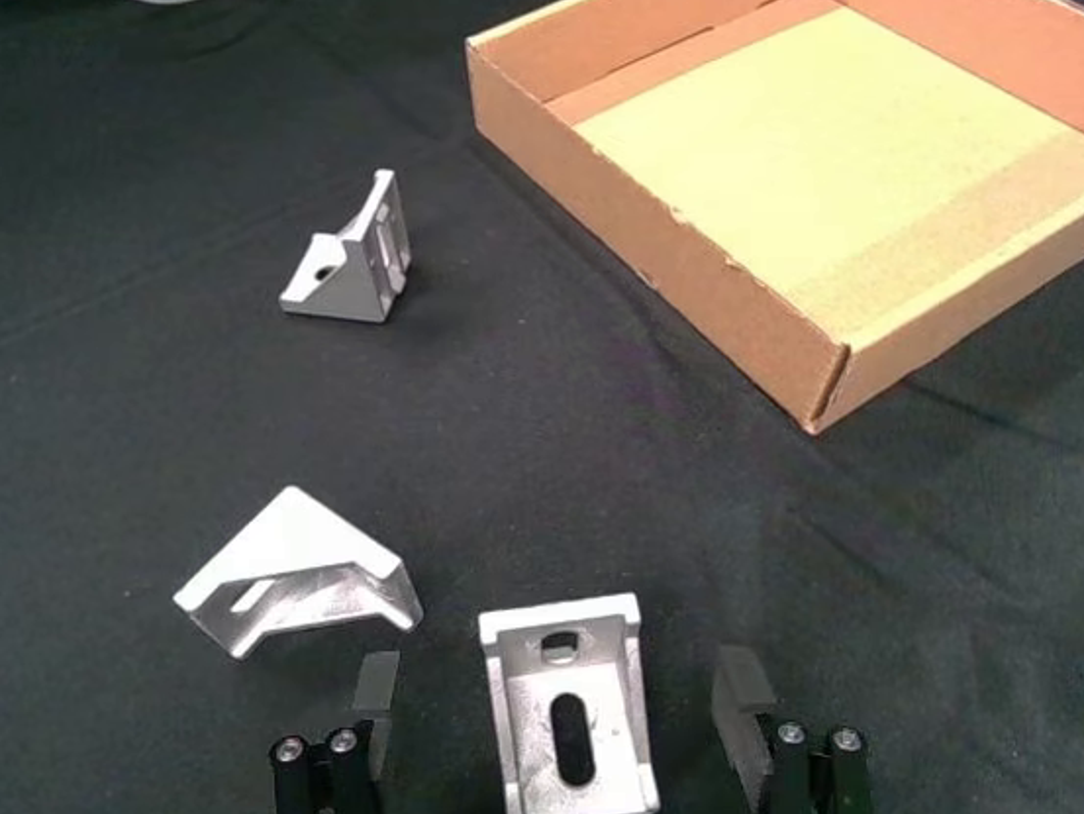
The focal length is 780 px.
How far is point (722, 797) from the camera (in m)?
0.18
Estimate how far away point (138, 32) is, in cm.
40.3
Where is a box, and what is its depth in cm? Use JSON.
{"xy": [843, 148], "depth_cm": 31.5}
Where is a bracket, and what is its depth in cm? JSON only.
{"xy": [351, 271], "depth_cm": 25.5}
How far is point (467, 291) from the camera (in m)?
0.28
